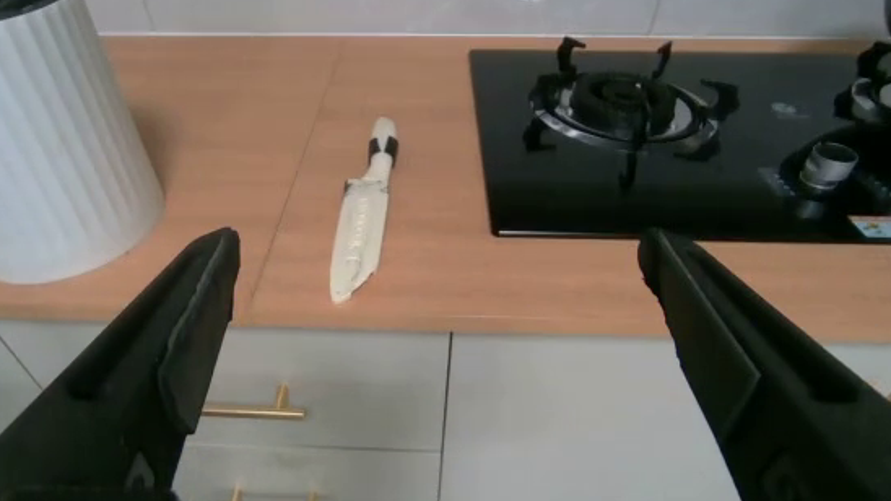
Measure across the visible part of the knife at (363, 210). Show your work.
Actual size ≈ 4.4 cm
Endpoints: (340, 207), (385, 214)
Size in the image = √((385 − 340)² + (214 − 207)²) = 46 px
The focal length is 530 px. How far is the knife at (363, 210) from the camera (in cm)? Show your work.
Depth = focal length × actual size / size in the image = 530 × 4.4 / 46 = 50.7 cm
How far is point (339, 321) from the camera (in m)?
0.423
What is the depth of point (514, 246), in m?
0.474
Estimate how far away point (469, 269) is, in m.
0.455
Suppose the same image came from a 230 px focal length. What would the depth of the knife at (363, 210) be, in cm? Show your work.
Depth = focal length × actual size / size in the image = 230 × 4.4 / 46 = 22.0 cm
